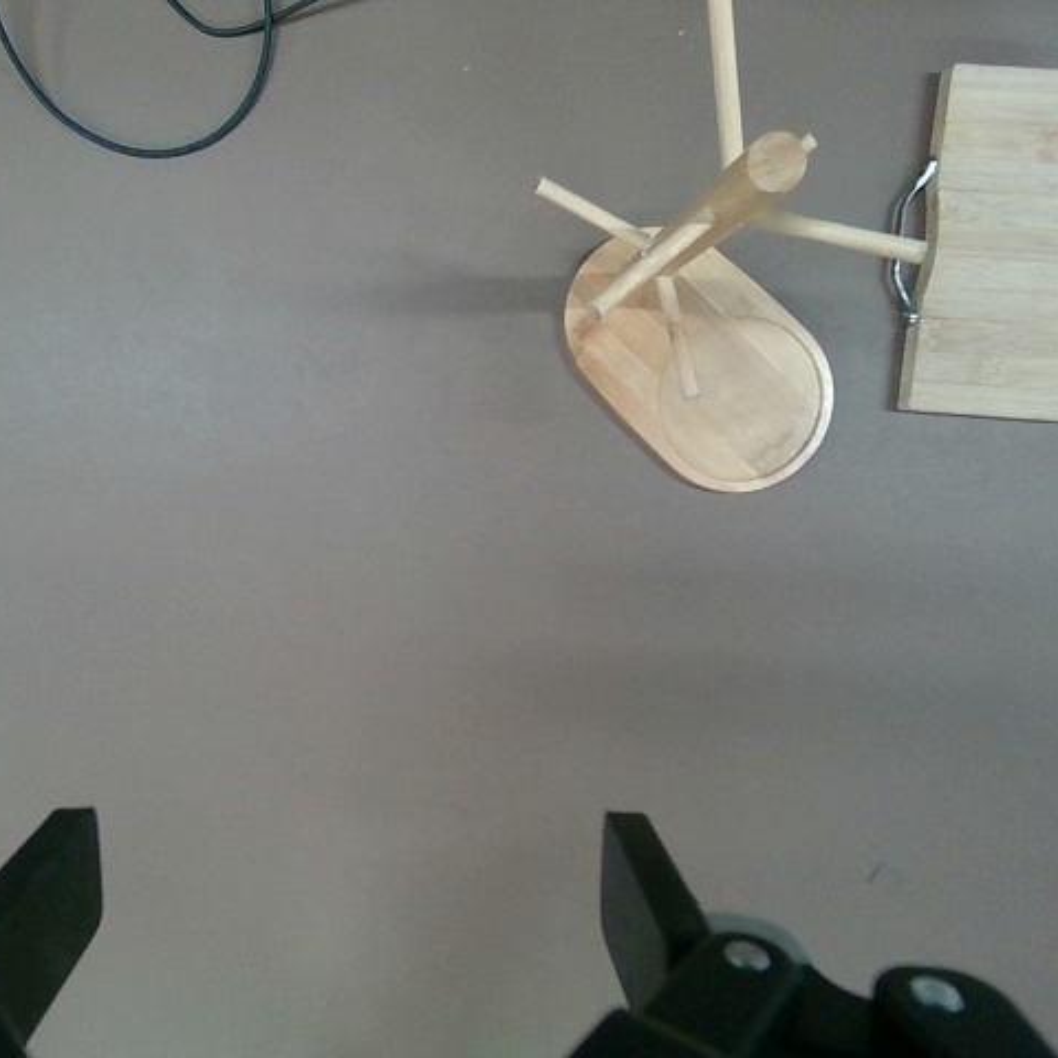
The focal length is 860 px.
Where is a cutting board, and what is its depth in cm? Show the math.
Pixel: (997, 347)
Edge pixels: (1000, 416), (1018, 68)
Span in the image = √((1018 − 1000)² + (416 − 68)²) = 348 px
Physical span ≈ 23.8 cm
Depth = focal length × physical span / span in the image = 860 × 23.8 / 348 = 58.8 cm
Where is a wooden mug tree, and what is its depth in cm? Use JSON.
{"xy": [677, 340], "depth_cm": 54.8}
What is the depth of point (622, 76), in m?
0.612
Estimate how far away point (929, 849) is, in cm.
66.1
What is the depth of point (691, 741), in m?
0.659
